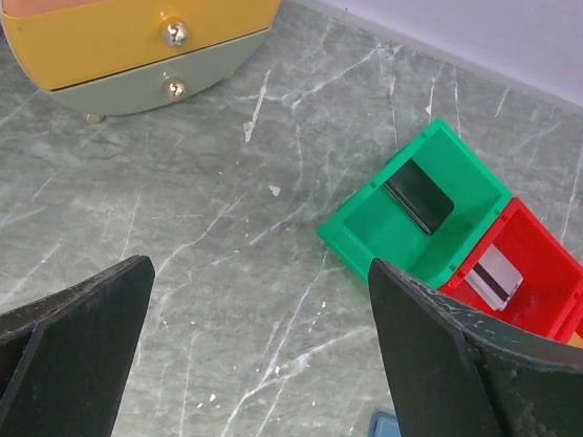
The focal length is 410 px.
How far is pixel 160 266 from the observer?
0.40 m

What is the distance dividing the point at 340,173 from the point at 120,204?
249 millimetres

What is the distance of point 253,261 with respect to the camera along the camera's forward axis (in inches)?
17.03

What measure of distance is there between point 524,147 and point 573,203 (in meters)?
0.10

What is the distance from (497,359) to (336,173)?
427mm

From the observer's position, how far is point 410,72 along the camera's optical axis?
0.57 metres

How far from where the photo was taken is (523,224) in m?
0.46

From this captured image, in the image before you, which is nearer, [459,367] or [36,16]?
[459,367]

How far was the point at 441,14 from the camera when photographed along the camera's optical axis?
1.783ft

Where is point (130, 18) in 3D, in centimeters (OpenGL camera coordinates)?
(-11.8, 14.7, -29.3)

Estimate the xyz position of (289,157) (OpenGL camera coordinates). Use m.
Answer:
(-0.002, 0.071, -0.479)

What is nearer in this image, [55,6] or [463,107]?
[55,6]

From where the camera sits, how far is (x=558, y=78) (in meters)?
0.60

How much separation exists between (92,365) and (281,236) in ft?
1.14

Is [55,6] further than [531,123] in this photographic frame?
No

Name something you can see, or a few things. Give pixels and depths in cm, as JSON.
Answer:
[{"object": "dark credit card", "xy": [418, 195], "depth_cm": 49.4}]

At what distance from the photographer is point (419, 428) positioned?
0.346 ft

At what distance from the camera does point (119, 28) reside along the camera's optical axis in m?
0.30
